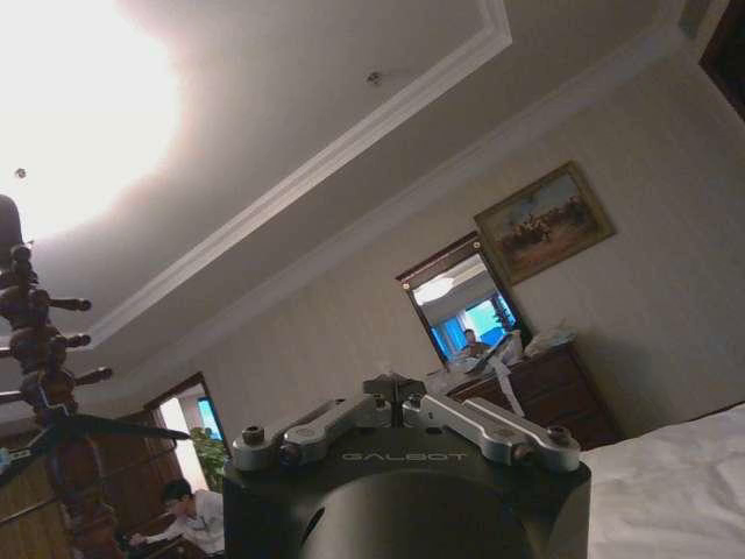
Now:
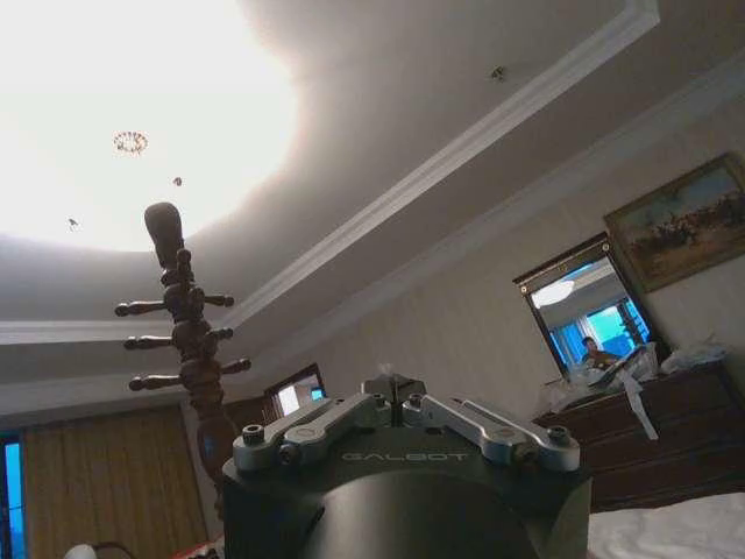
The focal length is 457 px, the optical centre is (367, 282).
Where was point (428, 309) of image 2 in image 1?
[316, 309]
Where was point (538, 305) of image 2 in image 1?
[420, 302]
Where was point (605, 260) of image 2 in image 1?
[477, 256]
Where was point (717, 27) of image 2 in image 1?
[556, 53]
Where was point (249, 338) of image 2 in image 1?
[124, 349]
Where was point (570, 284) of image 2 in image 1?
[450, 281]
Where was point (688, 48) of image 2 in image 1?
[536, 68]
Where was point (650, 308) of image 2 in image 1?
[515, 299]
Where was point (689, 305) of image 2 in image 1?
[546, 295]
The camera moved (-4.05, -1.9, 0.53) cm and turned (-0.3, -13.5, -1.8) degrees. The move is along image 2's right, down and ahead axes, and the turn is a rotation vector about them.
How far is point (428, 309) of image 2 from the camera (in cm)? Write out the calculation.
Same point in image 1: (316, 309)
Lens distortion: small
Without the rotation = (316, 309) rotated by (0.3, 13.5, 1.8) degrees = (423, 307)
Disparity in x = 423 - 428 = -5 px, too small to triangulate
Estimated depth ≈ 413.0 cm
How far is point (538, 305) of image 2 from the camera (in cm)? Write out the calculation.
Same point in image 1: (420, 302)
Lens distortion: small
Without the rotation = (420, 302) rotated by (0.3, 13.5, 1.8) degrees = (534, 304)
Disparity in x = 534 - 538 = -4 px, too small to triangulate
Estimated depth ≈ 349.6 cm
